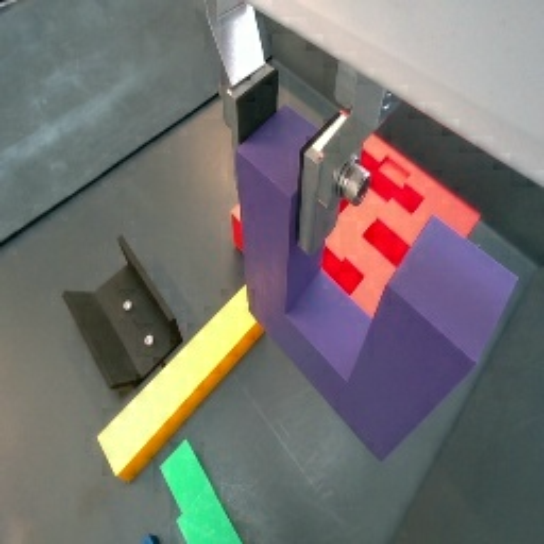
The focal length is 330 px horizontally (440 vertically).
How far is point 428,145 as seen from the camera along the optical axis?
1.668ft

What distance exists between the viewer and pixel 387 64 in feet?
0.23

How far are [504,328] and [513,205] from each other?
0.435 ft

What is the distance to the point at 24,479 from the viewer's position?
34.3 centimetres

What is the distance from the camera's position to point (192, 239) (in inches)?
18.75

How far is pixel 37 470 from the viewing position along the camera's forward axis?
1.136 ft

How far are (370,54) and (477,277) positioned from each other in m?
0.07

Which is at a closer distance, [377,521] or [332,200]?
[332,200]

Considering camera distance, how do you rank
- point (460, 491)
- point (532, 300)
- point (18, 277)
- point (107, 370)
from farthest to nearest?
point (18, 277) → point (532, 300) → point (107, 370) → point (460, 491)

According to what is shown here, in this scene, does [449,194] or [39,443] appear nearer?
[39,443]

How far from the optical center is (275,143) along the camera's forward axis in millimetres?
137

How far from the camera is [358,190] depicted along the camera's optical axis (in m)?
0.11

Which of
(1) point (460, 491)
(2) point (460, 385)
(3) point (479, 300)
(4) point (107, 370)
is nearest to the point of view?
(3) point (479, 300)

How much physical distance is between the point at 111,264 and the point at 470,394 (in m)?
0.47

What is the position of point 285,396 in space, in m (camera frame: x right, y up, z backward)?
(0.023, -0.107, -0.381)

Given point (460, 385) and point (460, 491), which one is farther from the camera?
point (460, 385)

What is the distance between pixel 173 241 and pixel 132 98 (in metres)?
0.21

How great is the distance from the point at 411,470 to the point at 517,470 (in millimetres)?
92

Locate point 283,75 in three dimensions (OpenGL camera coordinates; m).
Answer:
(0.035, 0.287, -0.644)

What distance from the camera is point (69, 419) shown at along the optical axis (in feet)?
1.21

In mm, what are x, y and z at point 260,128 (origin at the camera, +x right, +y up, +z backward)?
(-2, 46, -141)

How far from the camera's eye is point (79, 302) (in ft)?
1.31

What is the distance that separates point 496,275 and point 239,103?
0.10 m
